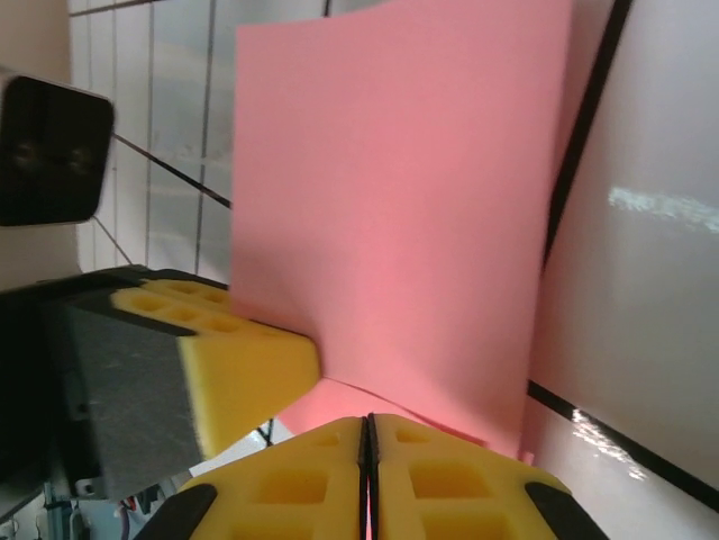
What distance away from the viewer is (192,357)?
0.382ft

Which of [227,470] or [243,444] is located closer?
[227,470]

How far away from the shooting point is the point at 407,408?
0.127m

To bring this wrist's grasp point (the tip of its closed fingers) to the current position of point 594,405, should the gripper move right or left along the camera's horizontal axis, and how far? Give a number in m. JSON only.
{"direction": "right", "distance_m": 0.050}

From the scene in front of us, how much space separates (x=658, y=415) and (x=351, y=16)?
0.400 ft

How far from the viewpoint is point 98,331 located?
0.120m

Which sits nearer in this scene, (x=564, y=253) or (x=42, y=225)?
(x=564, y=253)

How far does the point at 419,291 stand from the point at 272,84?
0.264ft

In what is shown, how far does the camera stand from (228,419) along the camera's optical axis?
0.399ft

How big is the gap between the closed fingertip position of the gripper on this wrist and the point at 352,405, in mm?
47

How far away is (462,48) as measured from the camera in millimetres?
106

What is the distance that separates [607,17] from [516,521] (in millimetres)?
94

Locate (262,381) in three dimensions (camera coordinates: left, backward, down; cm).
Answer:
(2.8, -12.7, 3.1)

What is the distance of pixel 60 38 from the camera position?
527mm

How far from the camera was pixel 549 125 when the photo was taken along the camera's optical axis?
0.316ft

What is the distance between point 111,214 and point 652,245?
17.85 inches

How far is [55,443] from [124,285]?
0.052 m

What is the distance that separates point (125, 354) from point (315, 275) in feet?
0.189

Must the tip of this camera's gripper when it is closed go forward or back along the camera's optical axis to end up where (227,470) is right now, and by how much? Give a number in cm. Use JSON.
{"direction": "back", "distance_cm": 2.5}

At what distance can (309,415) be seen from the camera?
5.92 inches

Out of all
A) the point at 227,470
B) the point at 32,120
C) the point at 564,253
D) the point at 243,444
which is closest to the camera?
the point at 227,470

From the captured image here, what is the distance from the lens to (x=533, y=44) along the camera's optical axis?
9.6 cm

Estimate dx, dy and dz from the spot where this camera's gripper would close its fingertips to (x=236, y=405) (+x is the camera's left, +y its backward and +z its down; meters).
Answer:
(0.036, -0.030, 0.002)

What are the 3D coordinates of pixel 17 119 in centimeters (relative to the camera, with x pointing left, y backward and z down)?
(9.4, -12.1, -4.3)

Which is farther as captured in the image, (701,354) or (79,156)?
(79,156)

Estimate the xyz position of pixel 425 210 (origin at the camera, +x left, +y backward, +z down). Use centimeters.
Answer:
(-1.7, -11.7, -1.7)

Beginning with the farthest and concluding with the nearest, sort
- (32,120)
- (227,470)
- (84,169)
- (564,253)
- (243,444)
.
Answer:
(243,444) → (84,169) → (32,120) → (564,253) → (227,470)
